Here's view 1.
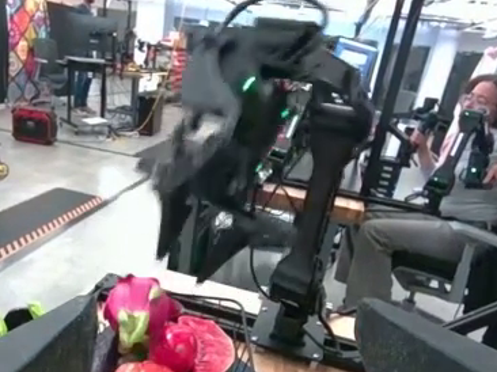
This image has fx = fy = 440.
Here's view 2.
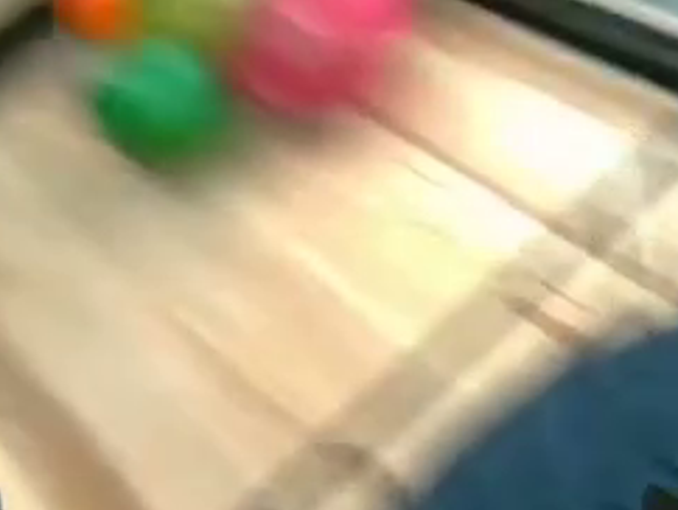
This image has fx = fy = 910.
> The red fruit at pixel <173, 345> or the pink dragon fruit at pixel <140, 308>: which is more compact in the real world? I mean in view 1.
The red fruit.
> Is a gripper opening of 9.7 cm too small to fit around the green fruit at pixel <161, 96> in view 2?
No.
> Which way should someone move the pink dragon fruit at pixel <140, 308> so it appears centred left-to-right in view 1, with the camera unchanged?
Right.
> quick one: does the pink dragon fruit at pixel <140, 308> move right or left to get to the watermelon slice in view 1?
Right.
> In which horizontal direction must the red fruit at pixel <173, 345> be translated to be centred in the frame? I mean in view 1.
Right.
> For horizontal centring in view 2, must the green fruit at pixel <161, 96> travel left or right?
Right.
